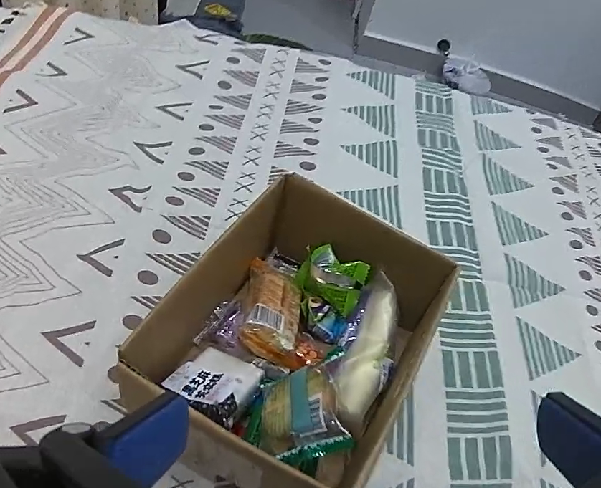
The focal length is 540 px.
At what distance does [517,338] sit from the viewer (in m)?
0.461

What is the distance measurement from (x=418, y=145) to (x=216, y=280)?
0.363 meters

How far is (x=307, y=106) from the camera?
0.649m

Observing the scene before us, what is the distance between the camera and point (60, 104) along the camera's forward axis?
0.572 metres

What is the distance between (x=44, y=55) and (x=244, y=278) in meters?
0.465

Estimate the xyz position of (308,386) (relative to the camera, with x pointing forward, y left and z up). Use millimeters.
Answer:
(311, -4, -85)

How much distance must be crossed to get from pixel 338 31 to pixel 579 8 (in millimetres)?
813

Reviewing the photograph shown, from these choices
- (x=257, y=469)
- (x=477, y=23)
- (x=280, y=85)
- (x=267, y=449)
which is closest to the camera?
(x=257, y=469)

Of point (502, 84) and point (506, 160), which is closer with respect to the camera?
point (506, 160)

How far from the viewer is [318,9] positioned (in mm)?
1814

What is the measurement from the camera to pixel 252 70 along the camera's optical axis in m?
0.678

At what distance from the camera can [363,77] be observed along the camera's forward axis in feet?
2.357

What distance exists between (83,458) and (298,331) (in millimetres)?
318

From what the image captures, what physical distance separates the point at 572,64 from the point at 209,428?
177.1 cm

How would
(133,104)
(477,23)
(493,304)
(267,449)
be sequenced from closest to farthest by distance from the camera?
(267,449) < (493,304) < (133,104) < (477,23)

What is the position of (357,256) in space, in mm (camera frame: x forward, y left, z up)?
(415, -44, -9)

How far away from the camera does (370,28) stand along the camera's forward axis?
63.54 inches

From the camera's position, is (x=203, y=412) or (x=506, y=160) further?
(x=506, y=160)

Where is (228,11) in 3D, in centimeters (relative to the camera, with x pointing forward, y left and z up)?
(168.4, 26.0, 78.7)

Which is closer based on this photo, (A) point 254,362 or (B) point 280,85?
(A) point 254,362

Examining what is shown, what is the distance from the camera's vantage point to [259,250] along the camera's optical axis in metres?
0.432

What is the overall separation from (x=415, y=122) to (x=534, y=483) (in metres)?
0.468

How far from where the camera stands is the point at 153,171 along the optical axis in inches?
20.66
